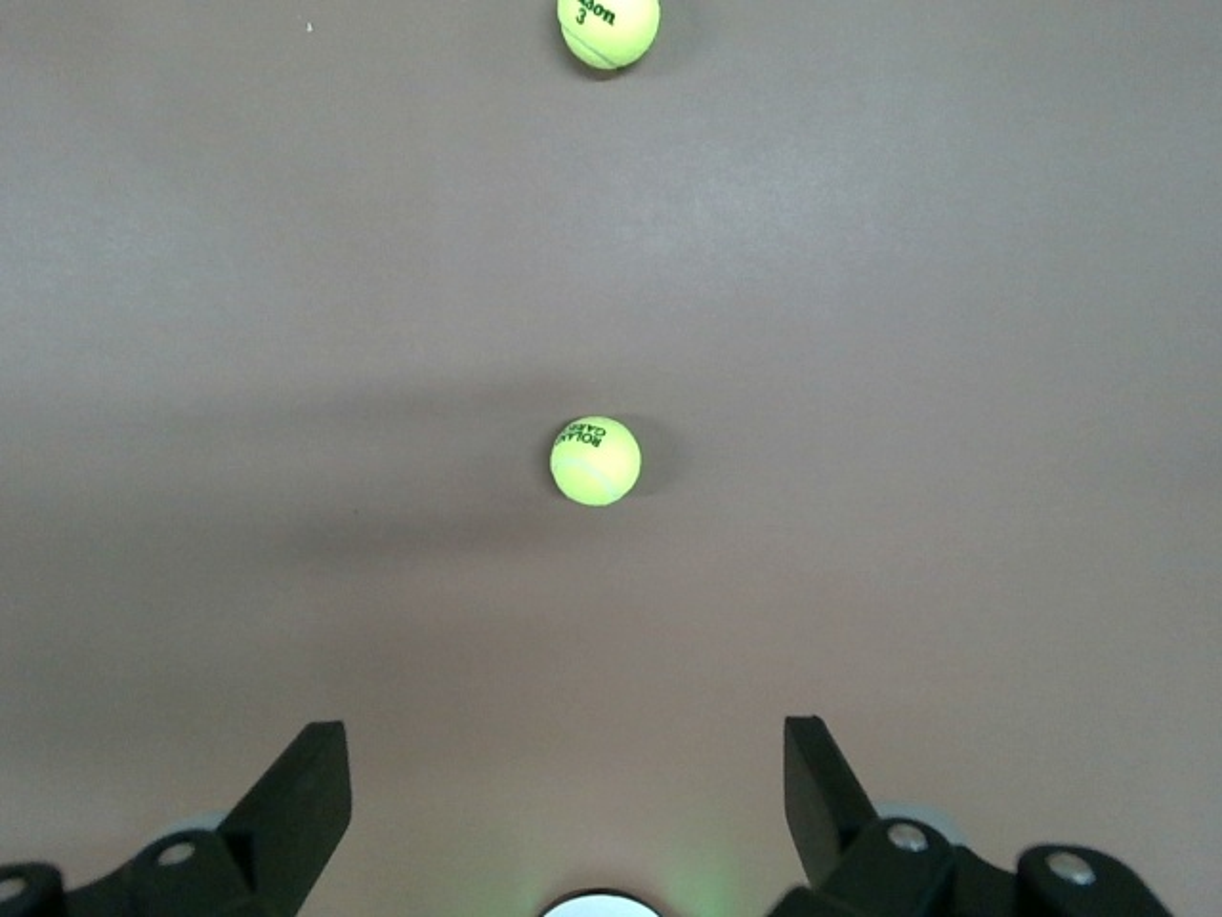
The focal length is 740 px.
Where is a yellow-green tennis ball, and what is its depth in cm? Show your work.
Location: (596, 453)
Edge pixels: (550, 461), (640, 461)
Span in pixels = 640 - 550 = 90 px
Real span ≈ 6.7 cm
Depth = focal length * real span / span in pixels = 740 * 6.7 / 90 = 55.1 cm
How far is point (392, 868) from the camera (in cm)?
70.1
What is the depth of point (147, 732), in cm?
66.7
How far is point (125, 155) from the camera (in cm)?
54.7
